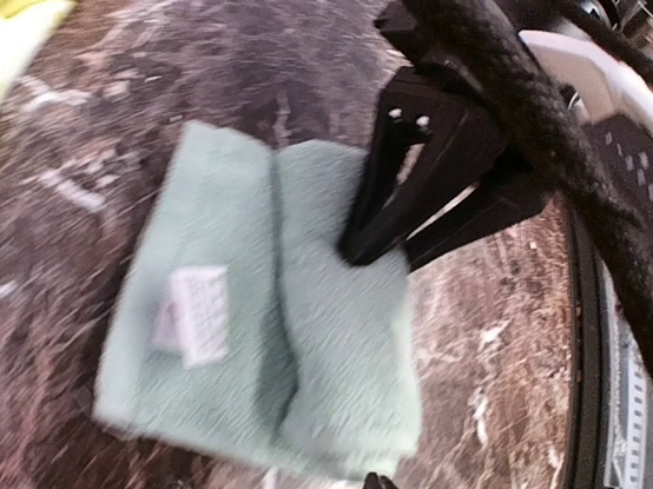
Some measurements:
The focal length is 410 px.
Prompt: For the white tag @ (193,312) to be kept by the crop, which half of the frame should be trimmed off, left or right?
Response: Right

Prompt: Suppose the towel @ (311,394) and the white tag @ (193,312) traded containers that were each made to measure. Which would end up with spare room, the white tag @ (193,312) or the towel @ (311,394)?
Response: The white tag

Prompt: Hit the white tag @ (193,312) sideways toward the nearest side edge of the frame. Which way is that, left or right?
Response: Left

